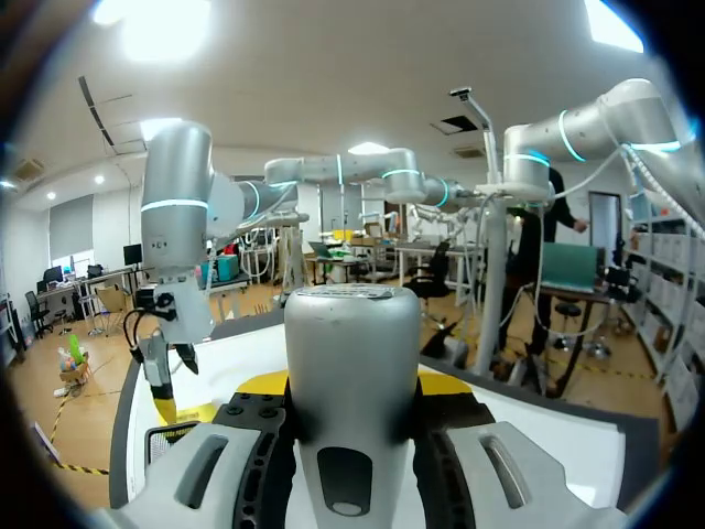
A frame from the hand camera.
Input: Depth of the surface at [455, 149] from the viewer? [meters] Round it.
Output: 3.7
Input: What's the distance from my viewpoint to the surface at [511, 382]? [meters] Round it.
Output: 0.9
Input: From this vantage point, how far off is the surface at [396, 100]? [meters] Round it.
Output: 2.2
